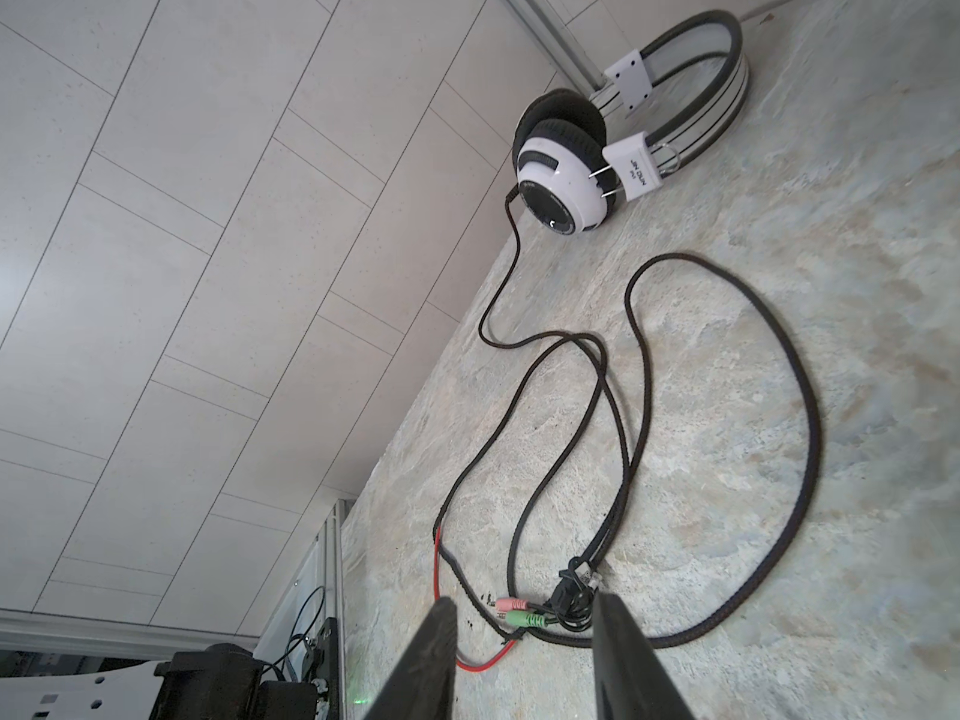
**Question:** how far away is the white-and-black headset from the camera in this shot
Give it in centimeters. Return JSON.
**Answer:** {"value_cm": 35.0}

**Question:** Can you confirm the white-and-black headset lies to the right of the end effector? Return JSON.
**Answer:** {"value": true}

**Question:** How far up or down in the gripper frame must the TCP shift to be aligned with the white-and-black headset? Give it in centimeters. Return JSON. Positive means up.
**Answer:** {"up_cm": 8.1}

